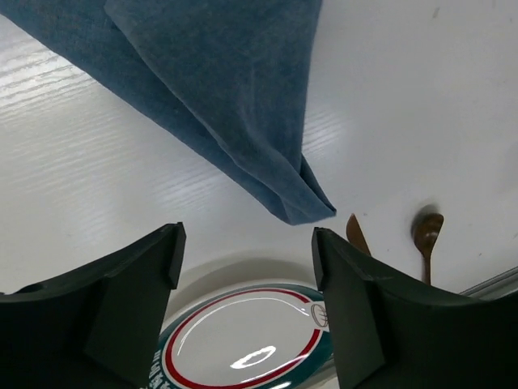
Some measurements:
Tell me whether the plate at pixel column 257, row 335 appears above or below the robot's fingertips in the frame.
below
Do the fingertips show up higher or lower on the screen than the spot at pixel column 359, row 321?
higher
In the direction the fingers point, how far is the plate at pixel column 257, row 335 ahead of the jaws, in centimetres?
1.7
